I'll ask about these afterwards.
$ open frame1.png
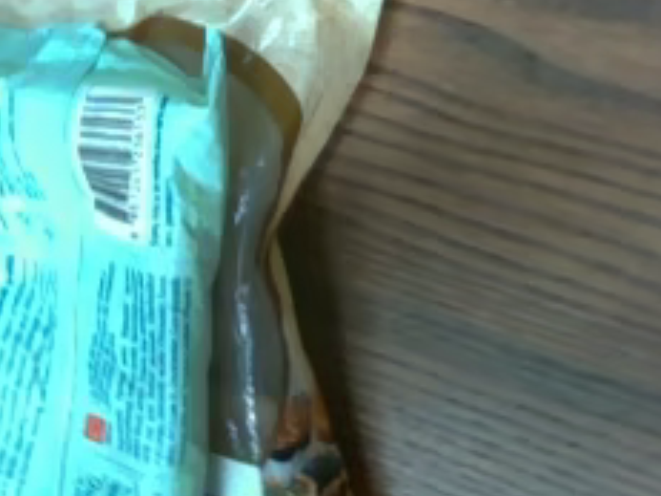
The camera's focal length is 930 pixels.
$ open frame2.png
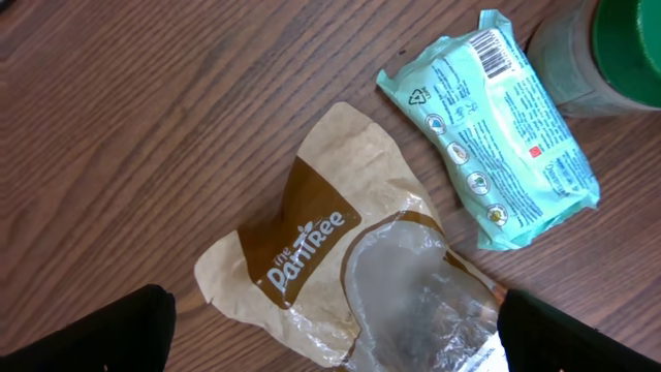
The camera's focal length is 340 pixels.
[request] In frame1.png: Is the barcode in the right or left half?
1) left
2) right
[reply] 1
